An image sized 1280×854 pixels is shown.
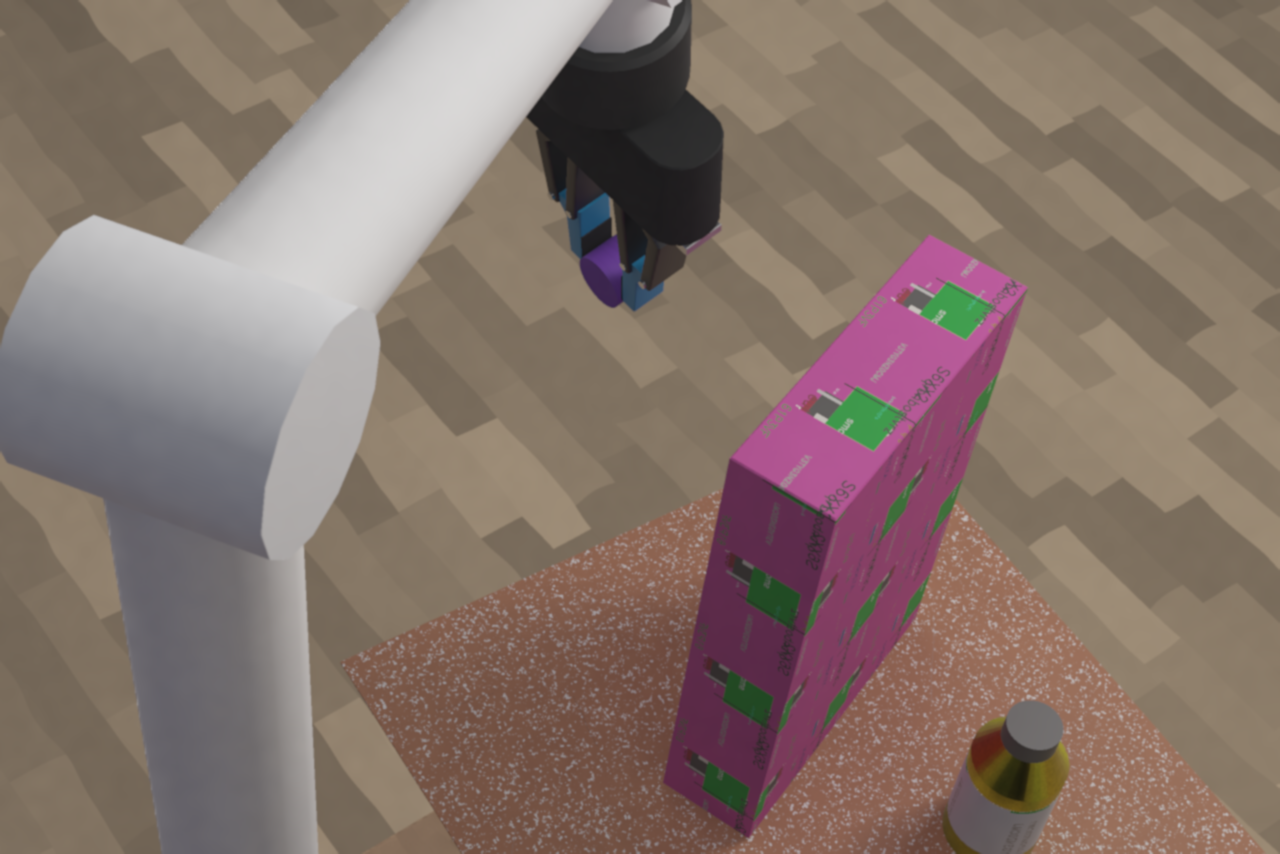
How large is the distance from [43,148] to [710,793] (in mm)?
1475

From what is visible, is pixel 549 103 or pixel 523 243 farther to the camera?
pixel 523 243

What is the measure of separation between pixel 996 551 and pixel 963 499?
86.4 cm

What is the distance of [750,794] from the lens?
1.150 m

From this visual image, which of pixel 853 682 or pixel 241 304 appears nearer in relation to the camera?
pixel 241 304

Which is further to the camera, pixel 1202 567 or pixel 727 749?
pixel 1202 567

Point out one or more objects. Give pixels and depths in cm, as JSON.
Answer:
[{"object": "bottle", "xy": [1008, 783], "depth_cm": 112.4}]

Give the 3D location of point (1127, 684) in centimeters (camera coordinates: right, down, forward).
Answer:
(46.4, 24.5, 205.7)

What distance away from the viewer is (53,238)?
229.0 centimetres

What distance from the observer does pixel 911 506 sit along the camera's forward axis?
1096mm

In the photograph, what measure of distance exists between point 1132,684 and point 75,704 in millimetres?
981

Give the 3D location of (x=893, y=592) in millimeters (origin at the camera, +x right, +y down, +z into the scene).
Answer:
(138, 90, 1178)

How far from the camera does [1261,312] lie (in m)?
2.396

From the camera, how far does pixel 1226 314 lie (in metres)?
2.388

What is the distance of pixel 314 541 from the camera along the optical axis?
6.795 ft

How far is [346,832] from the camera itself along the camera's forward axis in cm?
187.6

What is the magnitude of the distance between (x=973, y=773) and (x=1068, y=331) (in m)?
1.276

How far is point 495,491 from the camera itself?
2.131 meters
